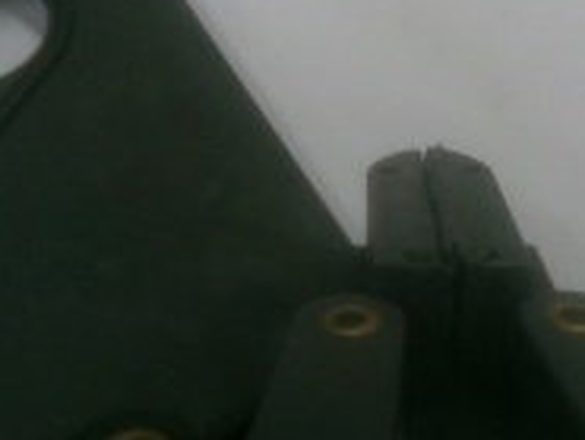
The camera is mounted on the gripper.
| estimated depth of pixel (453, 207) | 87 millimetres |
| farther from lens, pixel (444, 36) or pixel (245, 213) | pixel (444, 36) |
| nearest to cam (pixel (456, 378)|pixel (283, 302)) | pixel (456, 378) |
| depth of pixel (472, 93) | 161 millimetres |
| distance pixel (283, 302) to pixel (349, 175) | 52 millimetres |
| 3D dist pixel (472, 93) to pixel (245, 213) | 65 millimetres |
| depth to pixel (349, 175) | 152 millimetres |
